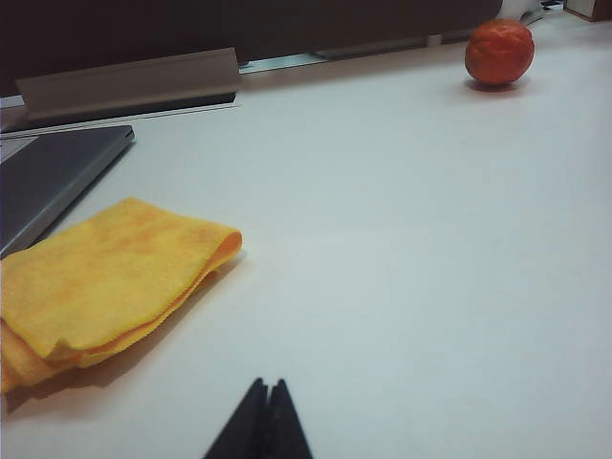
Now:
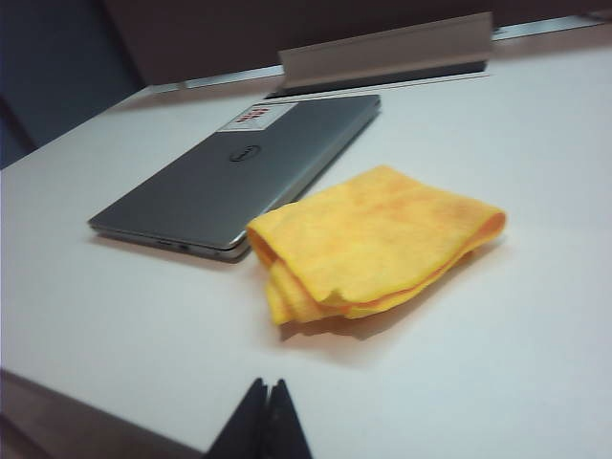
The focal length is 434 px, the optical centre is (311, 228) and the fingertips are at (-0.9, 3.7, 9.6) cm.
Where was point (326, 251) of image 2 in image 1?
[58, 298]
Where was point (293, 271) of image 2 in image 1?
[14, 329]
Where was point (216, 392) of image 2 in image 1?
out of view
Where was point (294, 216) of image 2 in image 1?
[20, 266]
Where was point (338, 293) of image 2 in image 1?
[65, 343]
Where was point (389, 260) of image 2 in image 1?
[132, 295]
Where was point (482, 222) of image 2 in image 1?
[220, 243]
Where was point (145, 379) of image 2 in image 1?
out of view
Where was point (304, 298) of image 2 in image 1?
[30, 358]
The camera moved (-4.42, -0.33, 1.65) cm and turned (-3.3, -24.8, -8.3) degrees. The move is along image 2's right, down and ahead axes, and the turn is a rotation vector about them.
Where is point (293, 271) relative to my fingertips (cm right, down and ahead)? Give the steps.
Same point in image 1: (14, 329)
Lens distortion: small
Corrected for the turn = (14, 329) rotated by (3.3, 24.8, 8.3) degrees = (231, 264)
Disparity in x = 231 - 293 = -62 px
Pixels from centre = 231 - 311 = -80 px
Depth = (focal length * move right - pixels from centre * move ahead) / disparity = (434 * (-4.42) - (-80) * 1.65) / (-62) = (-1918.28 - (-132)) / (-62) = -1786.28 / (-62) = 28.8 cm
Right of the camera = (x - centre x) * depth / focal length = (293 - 311) * 28.8 / 434 = -1.2 cm
Down from the camera = (y - centre y) * depth / focal length = (271 - 228) * 28.8 / 434 = 2.9 cm
From the fingertips = (right, down, depth) - fingertips = (-1.2, 2.9, 28.8) - (-0.9, 3.7, 9.6) = (-0.3, -0.8, 19.2) cm
Would the fingertips close on that exact spot? no
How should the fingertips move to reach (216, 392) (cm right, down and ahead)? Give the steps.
Same point in image 1: out of view, so can't triangulate
Estimated depth ~ 27.4 cm
Right of the camera = (x - centre x) * depth / focal length = (216 - 311) * 27.4 / 434 = -6.0 cm
Down from the camera = (y - centre y) * depth / focal length = (392 - 228) * 27.4 / 434 = 10.4 cm
From the fingertips = (right, down, depth) - fingertips = (-6.0, 10.4, 27.4) - (-0.9, 3.7, 9.6) = (-5.1, 6.7, 17.8) cm
Would the fingertips close on that exact spot? no
